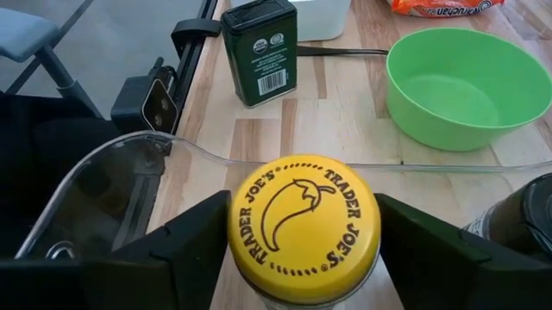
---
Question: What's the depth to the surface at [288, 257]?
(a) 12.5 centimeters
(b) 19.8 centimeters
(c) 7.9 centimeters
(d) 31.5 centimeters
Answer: (c)

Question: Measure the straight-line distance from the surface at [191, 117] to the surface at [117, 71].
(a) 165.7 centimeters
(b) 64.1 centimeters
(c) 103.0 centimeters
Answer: (a)

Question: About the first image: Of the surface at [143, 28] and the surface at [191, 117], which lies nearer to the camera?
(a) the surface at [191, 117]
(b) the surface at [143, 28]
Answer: (a)

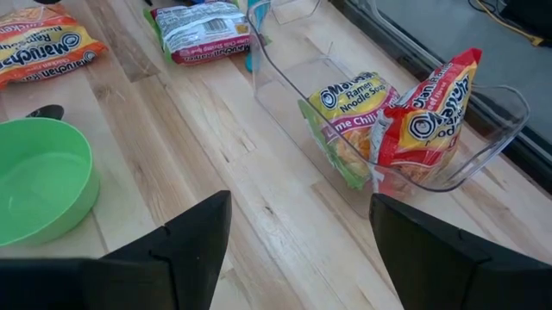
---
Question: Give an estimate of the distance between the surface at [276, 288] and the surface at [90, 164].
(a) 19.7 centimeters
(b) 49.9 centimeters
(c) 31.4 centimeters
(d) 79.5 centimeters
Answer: (a)

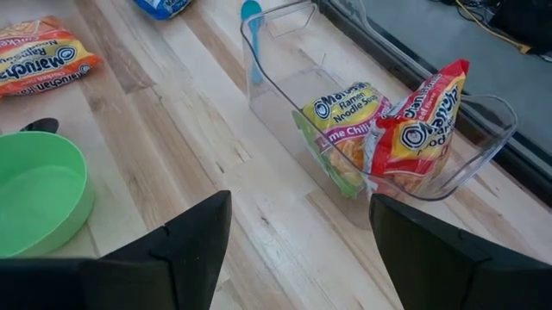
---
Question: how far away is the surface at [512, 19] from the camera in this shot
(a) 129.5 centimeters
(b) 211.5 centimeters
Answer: (b)

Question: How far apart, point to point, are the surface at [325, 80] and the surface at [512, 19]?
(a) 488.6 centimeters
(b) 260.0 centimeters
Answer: (b)

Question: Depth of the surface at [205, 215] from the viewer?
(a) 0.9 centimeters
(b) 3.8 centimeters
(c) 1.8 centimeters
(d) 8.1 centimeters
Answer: (d)

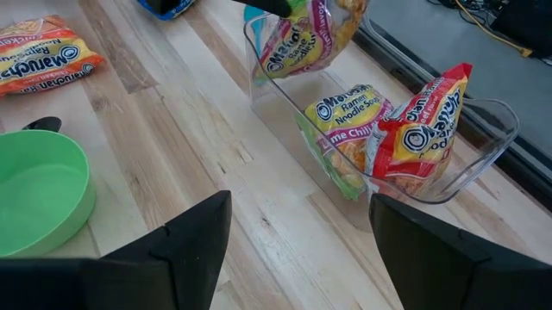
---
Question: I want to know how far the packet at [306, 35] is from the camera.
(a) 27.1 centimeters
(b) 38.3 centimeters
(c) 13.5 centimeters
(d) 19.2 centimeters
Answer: (a)

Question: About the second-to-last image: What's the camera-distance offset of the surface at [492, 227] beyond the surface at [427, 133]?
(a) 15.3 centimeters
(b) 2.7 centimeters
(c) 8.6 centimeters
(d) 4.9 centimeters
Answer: (c)

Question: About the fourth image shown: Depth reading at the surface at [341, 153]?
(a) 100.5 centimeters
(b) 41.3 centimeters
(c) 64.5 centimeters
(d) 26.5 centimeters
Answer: (d)

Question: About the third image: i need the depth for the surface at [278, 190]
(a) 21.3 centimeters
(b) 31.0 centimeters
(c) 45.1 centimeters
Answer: (b)

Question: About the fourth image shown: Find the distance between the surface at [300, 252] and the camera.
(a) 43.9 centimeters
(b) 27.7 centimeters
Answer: (b)

